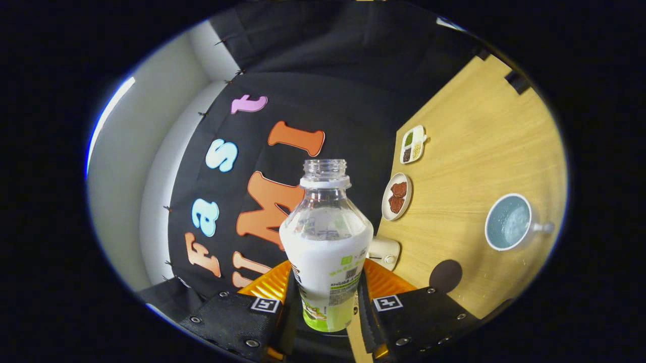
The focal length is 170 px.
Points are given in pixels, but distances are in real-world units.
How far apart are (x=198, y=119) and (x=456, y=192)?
1765mm

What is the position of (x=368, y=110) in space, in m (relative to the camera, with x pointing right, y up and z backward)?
(0.243, 0.528, -0.854)

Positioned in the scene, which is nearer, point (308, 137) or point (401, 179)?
point (401, 179)

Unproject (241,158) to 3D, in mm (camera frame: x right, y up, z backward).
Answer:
(-454, 181, -786)

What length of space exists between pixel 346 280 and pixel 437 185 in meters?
0.426

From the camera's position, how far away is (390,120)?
2.767 ft

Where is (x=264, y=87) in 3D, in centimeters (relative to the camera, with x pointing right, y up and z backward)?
(-44.7, 81.4, -90.3)

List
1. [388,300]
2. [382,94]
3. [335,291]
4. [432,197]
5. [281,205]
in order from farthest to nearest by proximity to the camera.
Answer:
[382,94] → [281,205] → [432,197] → [335,291] → [388,300]

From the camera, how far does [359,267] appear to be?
9.7 centimetres

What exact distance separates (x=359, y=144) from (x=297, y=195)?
0.424 metres

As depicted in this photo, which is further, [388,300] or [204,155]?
[204,155]

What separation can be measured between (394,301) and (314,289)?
0.184ft

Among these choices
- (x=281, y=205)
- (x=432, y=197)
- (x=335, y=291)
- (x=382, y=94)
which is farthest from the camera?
(x=382, y=94)

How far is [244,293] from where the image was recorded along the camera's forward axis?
0.247ft

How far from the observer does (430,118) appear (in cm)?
48.7

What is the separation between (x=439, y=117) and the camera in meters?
0.427

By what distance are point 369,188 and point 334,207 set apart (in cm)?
70.0

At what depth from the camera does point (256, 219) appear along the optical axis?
0.715 meters

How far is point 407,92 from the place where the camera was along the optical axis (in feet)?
2.784

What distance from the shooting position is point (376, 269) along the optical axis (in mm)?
110

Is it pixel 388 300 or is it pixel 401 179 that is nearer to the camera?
pixel 388 300

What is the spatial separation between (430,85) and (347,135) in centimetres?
73.9

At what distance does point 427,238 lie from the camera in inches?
13.90
